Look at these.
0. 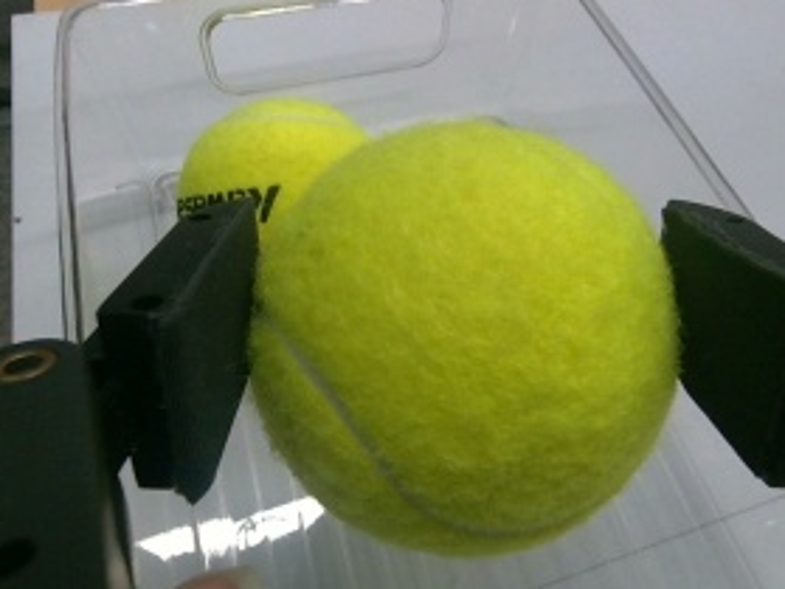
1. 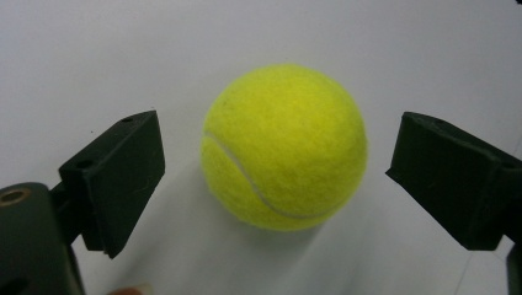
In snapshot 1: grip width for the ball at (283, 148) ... 5.8cm
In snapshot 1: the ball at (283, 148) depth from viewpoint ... 7.9cm
